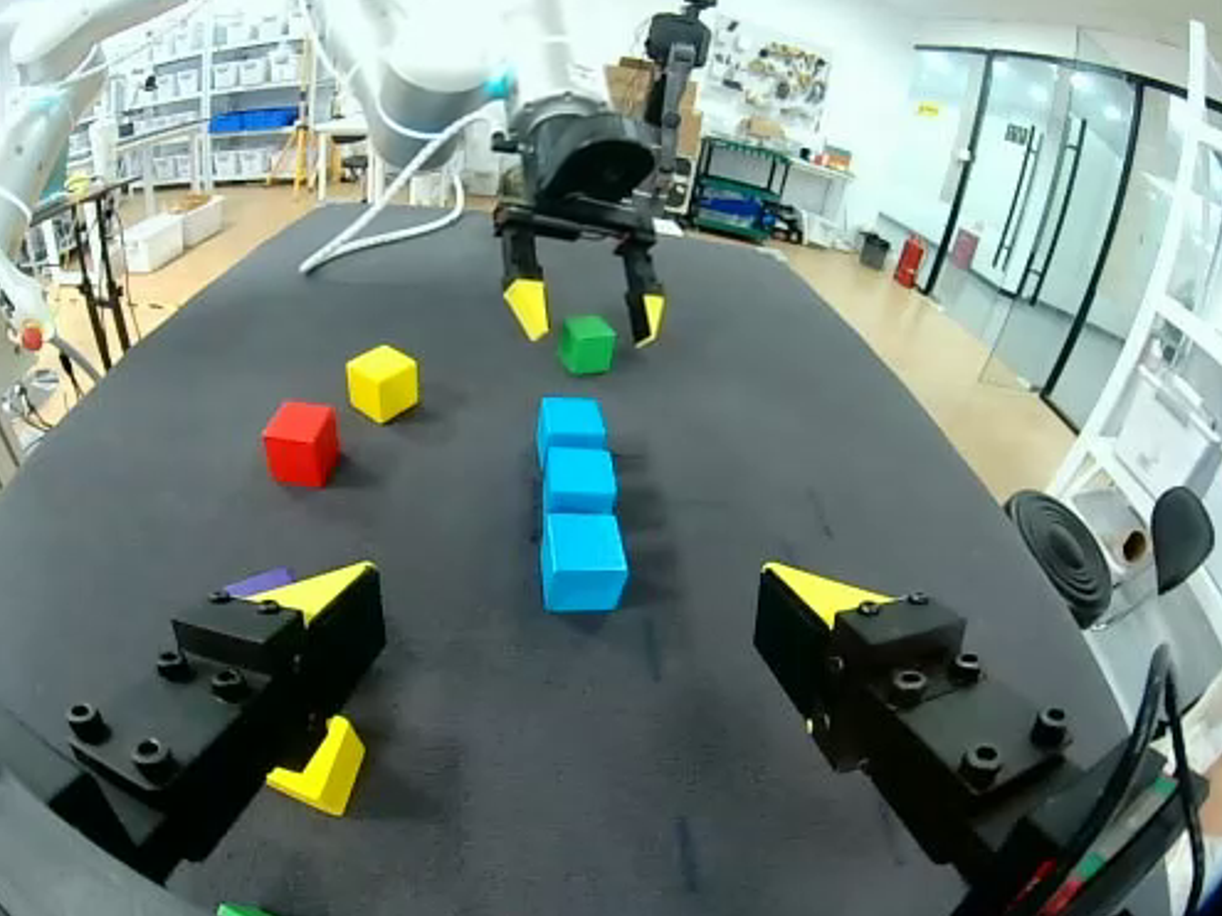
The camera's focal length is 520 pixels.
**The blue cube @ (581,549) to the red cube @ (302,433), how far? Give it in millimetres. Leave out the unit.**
142

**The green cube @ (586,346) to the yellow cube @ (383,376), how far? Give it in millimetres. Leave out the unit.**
140

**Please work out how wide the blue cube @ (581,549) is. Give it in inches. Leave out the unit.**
1.3

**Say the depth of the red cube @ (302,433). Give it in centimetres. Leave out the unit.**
22.2

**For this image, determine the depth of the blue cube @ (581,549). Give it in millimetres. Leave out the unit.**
197

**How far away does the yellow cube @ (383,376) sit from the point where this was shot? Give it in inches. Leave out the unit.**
10.8

